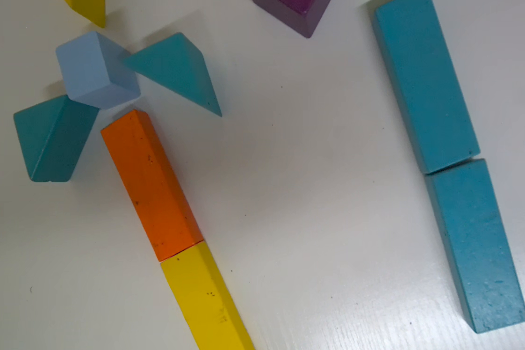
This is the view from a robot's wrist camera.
**Whats the length of the orange bar at <130, 136>
(Unit: centimetres)**
Roughly 8.8 centimeters

**open gripper how much for the orange bar at <130, 136>, in centimetres?**
Roughly 3.2 centimeters

**Tell me how far it is between the orange bar at <130, 136> and the yellow bar at <192, 275>. (Unit: centimetres)**
Roughly 9.2 centimeters

